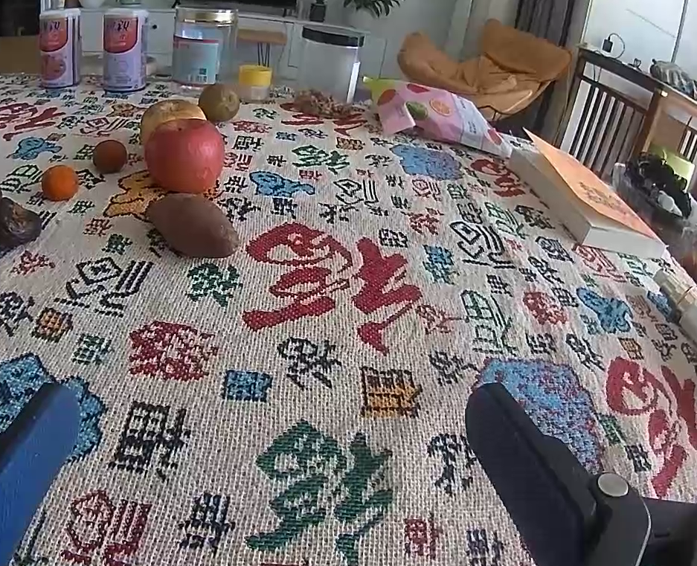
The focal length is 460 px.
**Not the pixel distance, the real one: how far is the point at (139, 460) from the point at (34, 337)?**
roughly 99 millimeters

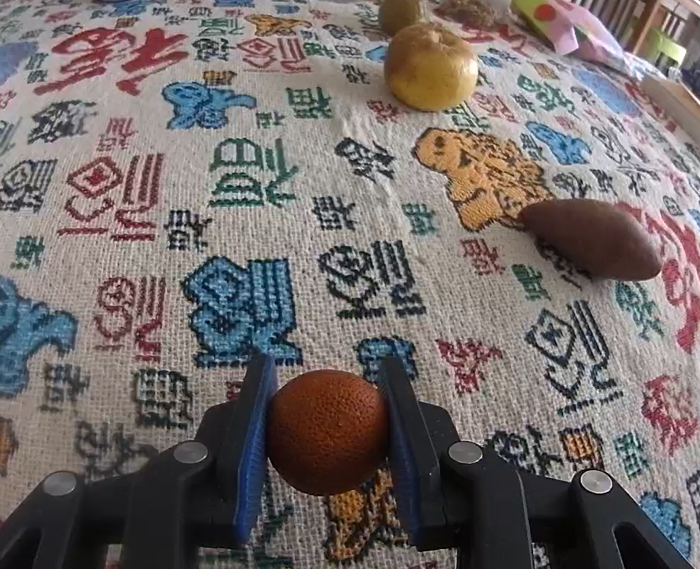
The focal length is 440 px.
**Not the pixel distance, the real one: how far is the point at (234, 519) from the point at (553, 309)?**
roughly 181 millimeters

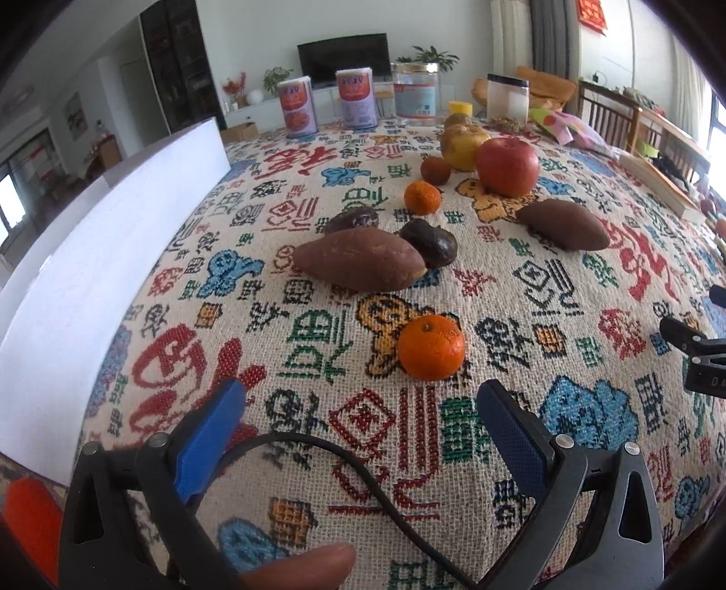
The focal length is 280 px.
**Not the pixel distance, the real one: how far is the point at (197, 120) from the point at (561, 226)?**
roughly 3565 millimeters

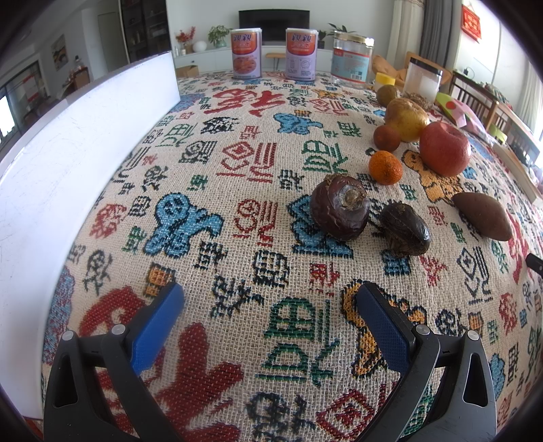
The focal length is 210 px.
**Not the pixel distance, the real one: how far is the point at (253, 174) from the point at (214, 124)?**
roughly 113 millimeters

